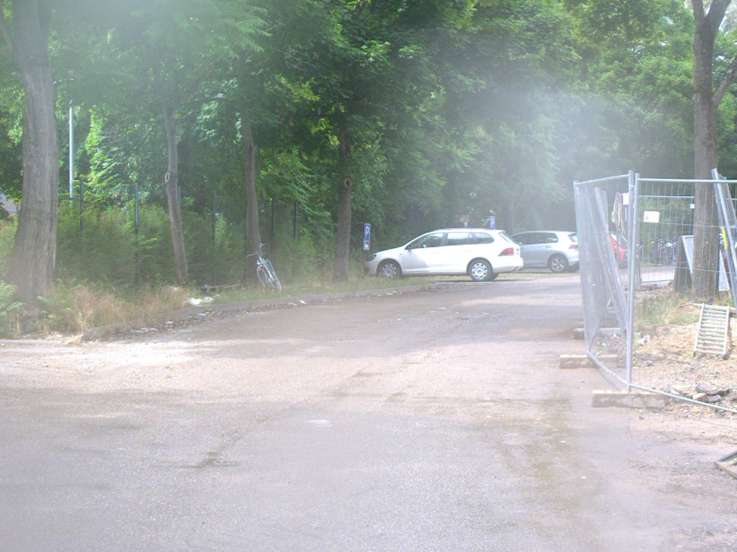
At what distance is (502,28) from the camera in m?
34.1

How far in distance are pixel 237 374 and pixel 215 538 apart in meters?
8.59

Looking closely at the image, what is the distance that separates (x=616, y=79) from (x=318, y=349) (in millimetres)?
49720

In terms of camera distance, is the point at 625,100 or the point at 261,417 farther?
the point at 625,100

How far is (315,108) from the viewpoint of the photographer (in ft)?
114

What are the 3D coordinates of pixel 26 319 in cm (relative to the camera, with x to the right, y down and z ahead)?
(-442, 56, 2036)

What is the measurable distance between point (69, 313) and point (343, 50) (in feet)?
36.8

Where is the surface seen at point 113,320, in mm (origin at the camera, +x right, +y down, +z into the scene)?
(-3445, 592, 21281)

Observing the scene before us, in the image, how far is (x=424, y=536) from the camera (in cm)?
810

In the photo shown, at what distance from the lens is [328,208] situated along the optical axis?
42769mm

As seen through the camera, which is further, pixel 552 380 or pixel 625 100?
pixel 625 100

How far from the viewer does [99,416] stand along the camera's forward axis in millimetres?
12924

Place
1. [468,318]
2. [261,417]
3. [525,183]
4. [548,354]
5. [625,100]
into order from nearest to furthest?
[261,417] < [548,354] < [468,318] < [525,183] < [625,100]

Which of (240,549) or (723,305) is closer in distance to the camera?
(240,549)

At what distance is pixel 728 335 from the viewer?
18945 millimetres

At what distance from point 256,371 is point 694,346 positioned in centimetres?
554

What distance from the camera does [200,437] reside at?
11796mm

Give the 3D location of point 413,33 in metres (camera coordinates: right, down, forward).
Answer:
(0.89, -4.83, 31.59)

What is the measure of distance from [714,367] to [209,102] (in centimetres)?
1652

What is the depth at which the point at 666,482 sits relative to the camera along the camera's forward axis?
9.84 m

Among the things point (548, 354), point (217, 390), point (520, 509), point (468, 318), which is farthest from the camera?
point (468, 318)

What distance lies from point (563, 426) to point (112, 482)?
14.3ft

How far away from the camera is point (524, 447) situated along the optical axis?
1136 centimetres
